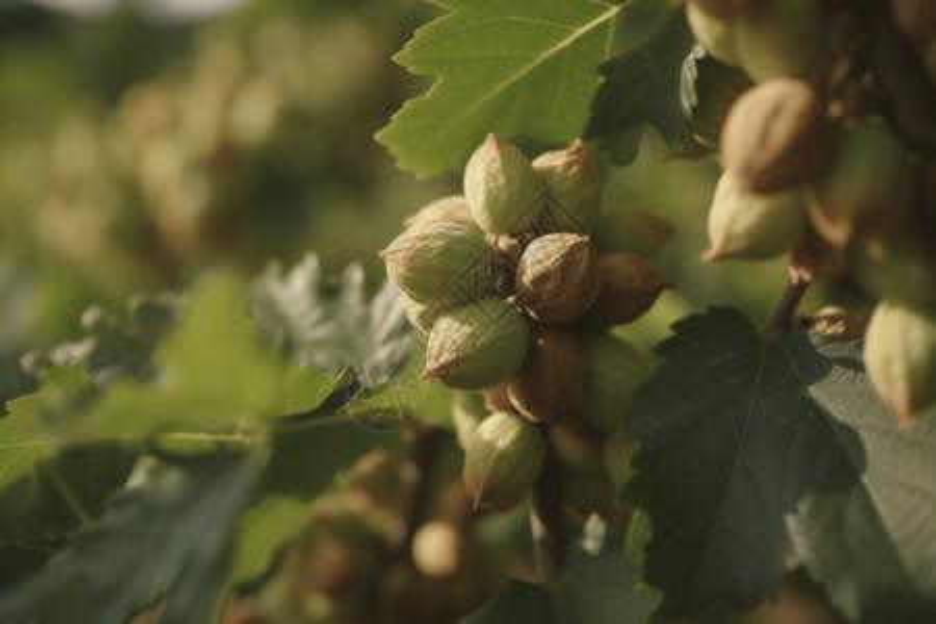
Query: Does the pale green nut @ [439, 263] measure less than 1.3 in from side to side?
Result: Yes
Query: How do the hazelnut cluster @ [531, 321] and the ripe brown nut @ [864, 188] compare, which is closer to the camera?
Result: Closer: the ripe brown nut
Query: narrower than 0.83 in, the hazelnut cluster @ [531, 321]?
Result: No
